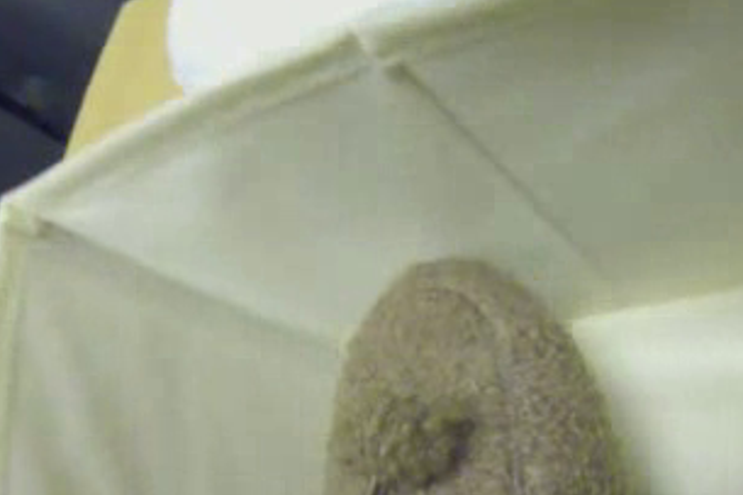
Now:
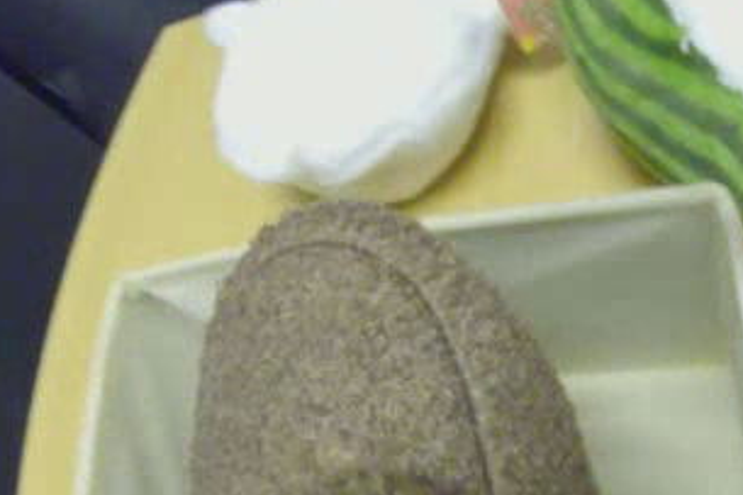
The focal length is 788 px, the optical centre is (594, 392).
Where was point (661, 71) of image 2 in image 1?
out of view
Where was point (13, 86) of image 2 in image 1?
out of view
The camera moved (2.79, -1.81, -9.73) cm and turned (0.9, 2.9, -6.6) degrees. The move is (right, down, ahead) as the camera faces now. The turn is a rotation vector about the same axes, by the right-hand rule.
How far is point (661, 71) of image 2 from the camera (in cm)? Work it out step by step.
Same point in image 1: out of view, so can't triangulate
Depth ≈ 28.1 cm
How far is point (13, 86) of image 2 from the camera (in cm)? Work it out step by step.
Same point in image 1: out of view, so can't triangulate
Depth ≈ 62.6 cm
